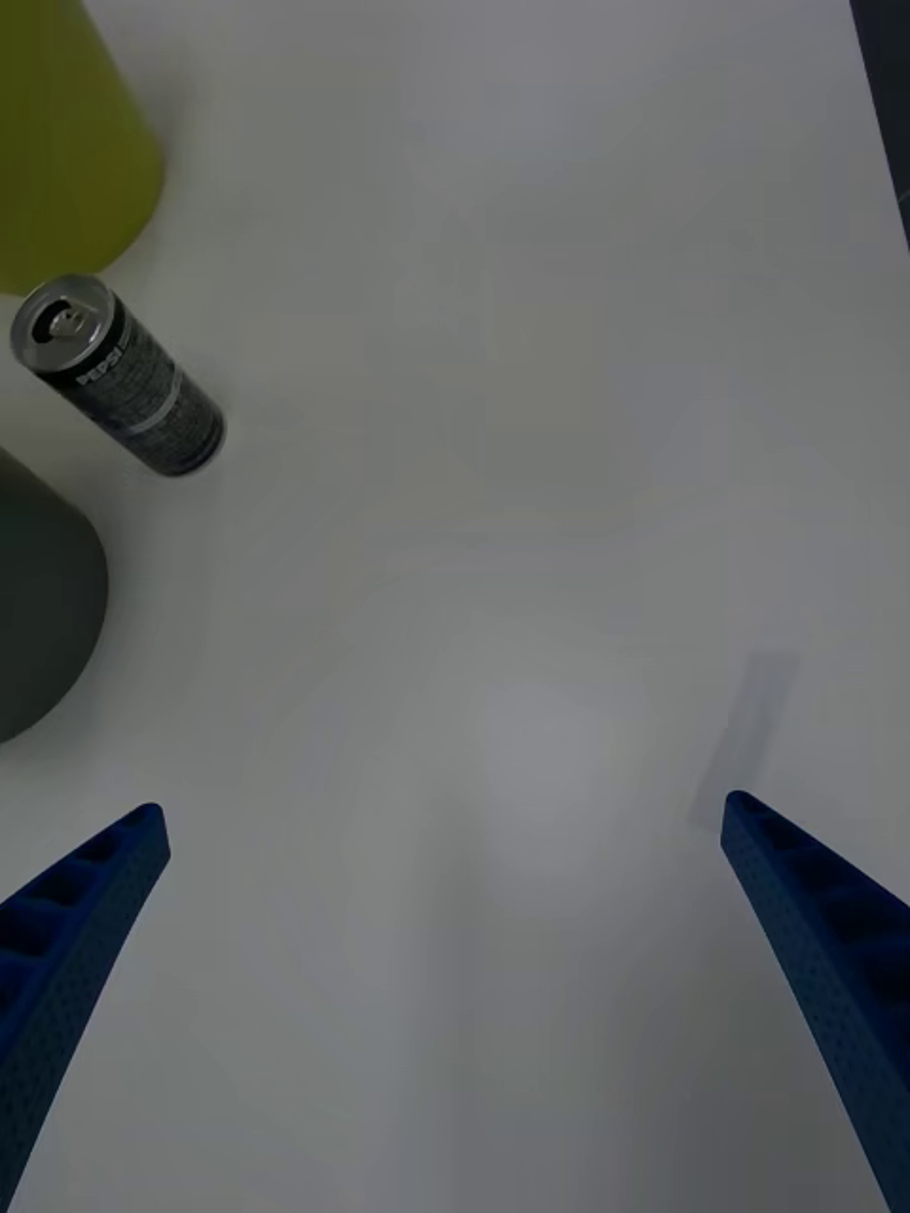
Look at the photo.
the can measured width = 4.9cm.
